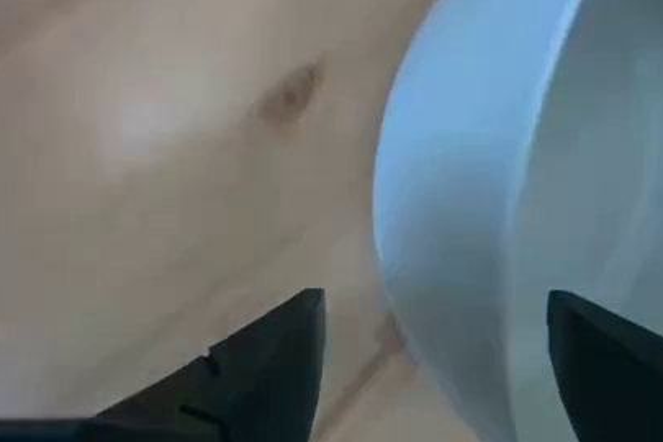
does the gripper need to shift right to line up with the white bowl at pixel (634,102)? Yes
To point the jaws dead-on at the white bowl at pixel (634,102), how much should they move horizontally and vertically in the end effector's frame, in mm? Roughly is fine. 75 mm right / 31 mm up
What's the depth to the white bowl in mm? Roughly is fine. Roughly 183 mm
